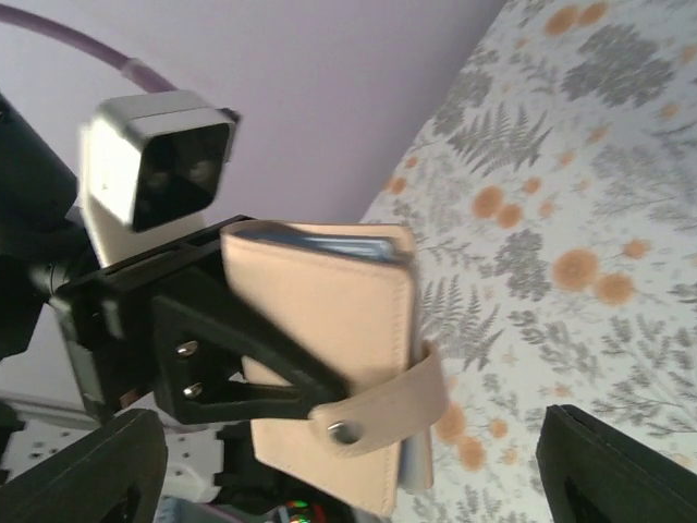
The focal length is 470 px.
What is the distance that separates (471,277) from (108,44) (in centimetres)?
50.1

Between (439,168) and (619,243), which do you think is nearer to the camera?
(619,243)

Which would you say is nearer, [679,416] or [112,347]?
[112,347]

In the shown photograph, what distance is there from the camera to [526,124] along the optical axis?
1.782 ft

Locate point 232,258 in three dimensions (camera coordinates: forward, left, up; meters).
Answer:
(0.168, 0.042, 0.001)

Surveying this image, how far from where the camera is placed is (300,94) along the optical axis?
0.654 metres

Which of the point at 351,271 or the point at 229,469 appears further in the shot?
the point at 229,469

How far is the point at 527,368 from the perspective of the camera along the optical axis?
17.05 inches

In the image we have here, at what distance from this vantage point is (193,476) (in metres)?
0.469

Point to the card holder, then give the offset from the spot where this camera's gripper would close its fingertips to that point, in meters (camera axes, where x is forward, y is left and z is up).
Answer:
(341, 316), offset (0.060, 0.004, 0.017)

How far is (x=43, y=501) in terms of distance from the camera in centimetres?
6.1

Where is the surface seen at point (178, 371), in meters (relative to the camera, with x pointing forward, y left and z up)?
(0.178, 0.065, -0.042)

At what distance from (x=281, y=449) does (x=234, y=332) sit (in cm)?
5.9

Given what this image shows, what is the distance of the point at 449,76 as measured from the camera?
72.1cm

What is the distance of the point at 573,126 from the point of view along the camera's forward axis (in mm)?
490

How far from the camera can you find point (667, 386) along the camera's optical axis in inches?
13.49

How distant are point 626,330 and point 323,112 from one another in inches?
19.01

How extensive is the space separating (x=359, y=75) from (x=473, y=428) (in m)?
0.492
